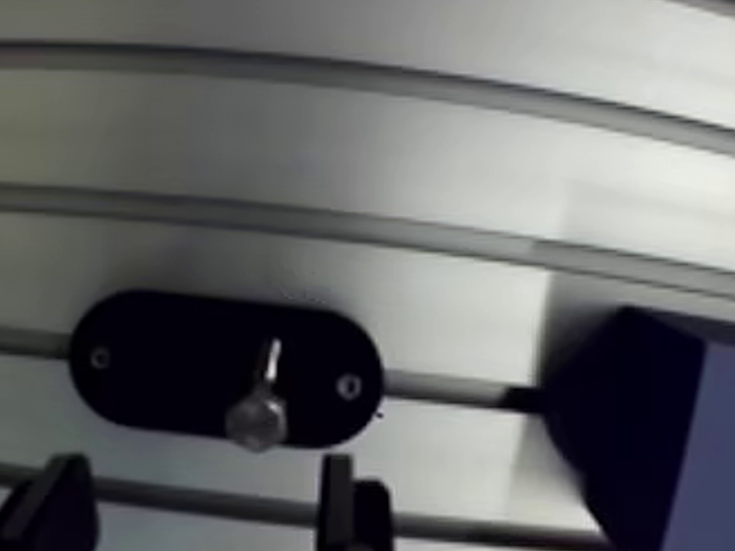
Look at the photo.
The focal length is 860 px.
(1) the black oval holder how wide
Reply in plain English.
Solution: The physical width of the black oval holder comes out to 4.5 centimetres.
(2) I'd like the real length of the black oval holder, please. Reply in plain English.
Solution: End to end, the black oval holder spans about 10.4 centimetres.
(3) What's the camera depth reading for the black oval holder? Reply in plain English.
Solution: In this image, the depth of the black oval holder is roughly 27.2 centimetres.
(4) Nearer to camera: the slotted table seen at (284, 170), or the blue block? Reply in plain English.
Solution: The slotted table and the blue block differ in depth, and the closer of them is the blue block.
